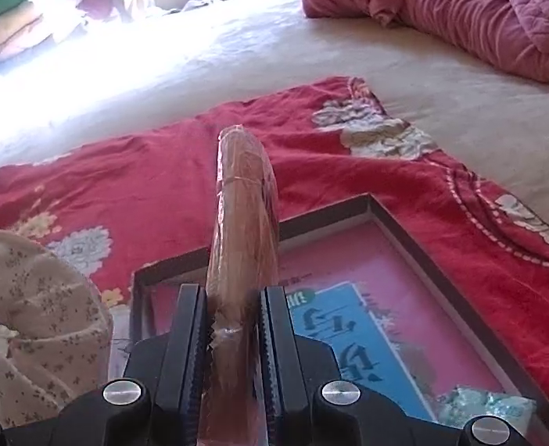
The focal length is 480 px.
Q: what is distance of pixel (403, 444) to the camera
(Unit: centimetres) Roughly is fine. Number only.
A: 7
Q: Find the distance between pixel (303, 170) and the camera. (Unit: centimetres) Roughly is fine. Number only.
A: 53
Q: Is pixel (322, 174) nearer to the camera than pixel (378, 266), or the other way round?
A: pixel (378, 266)
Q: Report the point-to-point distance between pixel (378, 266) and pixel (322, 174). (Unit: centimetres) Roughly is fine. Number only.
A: 15
